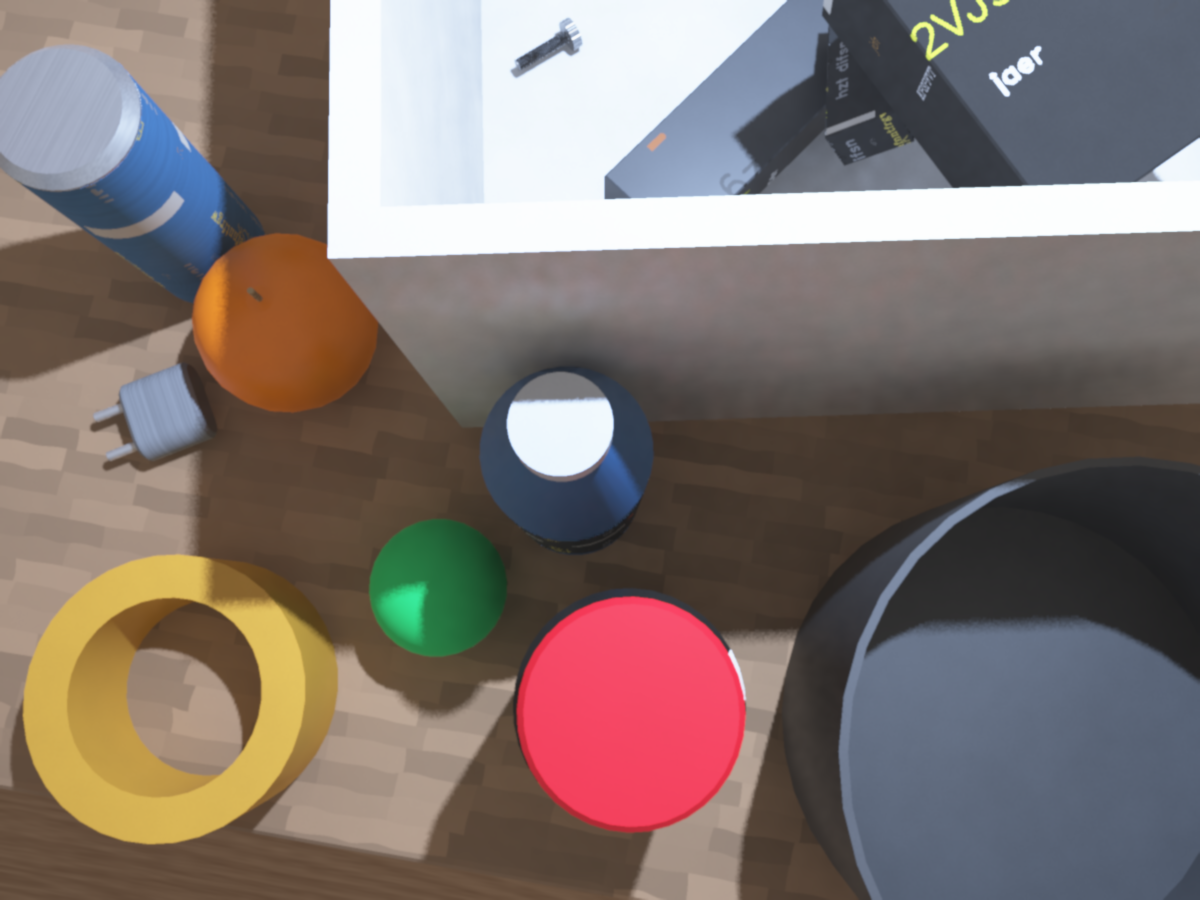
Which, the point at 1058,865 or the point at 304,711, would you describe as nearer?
the point at 304,711

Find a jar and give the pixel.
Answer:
(629, 710)

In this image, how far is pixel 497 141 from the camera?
1.513 feet

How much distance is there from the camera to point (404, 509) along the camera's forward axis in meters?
0.44

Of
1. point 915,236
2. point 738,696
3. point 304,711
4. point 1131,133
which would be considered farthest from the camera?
point 304,711

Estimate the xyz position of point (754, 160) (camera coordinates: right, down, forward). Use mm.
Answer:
(67, -126, 420)

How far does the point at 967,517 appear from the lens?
43.2cm

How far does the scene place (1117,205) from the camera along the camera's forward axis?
22.7 centimetres

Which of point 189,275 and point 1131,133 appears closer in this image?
point 1131,133

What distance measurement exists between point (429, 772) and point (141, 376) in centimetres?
22.4

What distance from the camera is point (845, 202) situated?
227mm

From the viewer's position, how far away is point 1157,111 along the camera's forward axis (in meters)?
0.30

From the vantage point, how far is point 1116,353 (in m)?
0.34

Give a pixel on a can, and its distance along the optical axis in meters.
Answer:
(117, 166), 0.325 meters

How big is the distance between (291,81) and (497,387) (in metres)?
0.22

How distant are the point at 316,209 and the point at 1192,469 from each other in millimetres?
379

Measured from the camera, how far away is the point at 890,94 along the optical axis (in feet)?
1.19

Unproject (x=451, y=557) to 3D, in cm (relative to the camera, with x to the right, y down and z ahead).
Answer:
(-5.8, 4.2, 38.0)

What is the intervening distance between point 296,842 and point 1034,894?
37.98 inches
